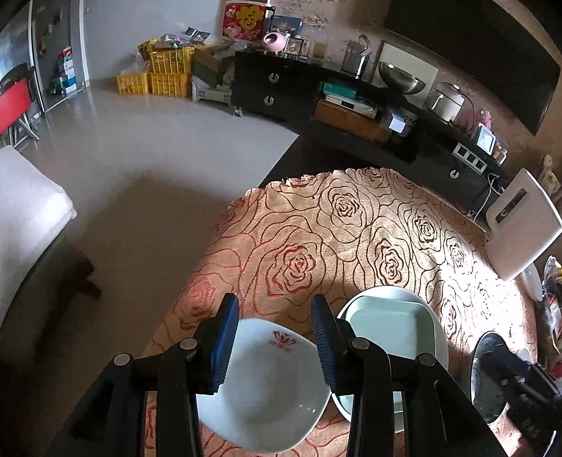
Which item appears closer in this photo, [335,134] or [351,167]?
[351,167]

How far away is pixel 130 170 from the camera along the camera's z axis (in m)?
0.935

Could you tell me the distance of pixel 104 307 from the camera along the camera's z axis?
0.534m

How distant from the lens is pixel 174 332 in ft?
0.673

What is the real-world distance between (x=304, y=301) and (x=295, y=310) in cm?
1.6

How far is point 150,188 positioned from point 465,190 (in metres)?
1.608

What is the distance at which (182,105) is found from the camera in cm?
138.3

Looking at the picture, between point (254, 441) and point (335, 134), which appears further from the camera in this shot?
point (335, 134)

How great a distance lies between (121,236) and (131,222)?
7.2cm

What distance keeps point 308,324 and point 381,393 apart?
199 mm

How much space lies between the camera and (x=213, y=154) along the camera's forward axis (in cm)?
106.4

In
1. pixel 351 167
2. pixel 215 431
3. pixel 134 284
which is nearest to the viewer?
pixel 215 431

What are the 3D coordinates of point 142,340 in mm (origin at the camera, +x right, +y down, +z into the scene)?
(-393, 313, 514)

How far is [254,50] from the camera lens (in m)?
1.006

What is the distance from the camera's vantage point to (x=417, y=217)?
39.5cm

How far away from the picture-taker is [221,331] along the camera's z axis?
0.082m

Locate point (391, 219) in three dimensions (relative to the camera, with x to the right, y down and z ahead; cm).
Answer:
(19.3, -1.8, 37.2)

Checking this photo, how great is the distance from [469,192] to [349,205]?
114.9 centimetres

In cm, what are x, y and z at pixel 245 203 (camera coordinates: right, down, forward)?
(-5.1, -3.6, 33.0)

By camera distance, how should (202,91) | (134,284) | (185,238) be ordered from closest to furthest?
(134,284) < (185,238) < (202,91)

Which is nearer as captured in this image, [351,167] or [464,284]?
[464,284]

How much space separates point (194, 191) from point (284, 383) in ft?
2.792

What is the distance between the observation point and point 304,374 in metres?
0.186
